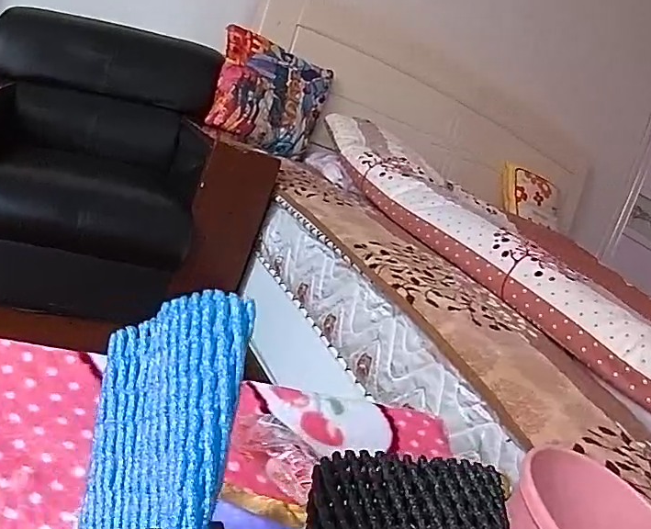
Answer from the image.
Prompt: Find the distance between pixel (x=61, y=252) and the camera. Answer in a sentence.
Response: The estimated depth of pixel (x=61, y=252) from the camera is 125.2 cm.

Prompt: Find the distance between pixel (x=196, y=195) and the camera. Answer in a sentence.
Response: The estimated depth of pixel (x=196, y=195) from the camera is 136.9 cm.

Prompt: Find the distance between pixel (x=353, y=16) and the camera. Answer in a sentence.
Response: The estimated depth of pixel (x=353, y=16) from the camera is 197.5 cm.

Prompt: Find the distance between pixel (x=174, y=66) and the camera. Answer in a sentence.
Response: The estimated depth of pixel (x=174, y=66) from the camera is 170.5 cm.

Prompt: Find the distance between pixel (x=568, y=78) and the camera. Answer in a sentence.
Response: The estimated depth of pixel (x=568, y=78) from the camera is 253.5 cm.

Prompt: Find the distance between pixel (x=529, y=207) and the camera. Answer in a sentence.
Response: The estimated depth of pixel (x=529, y=207) from the camera is 239.8 cm.

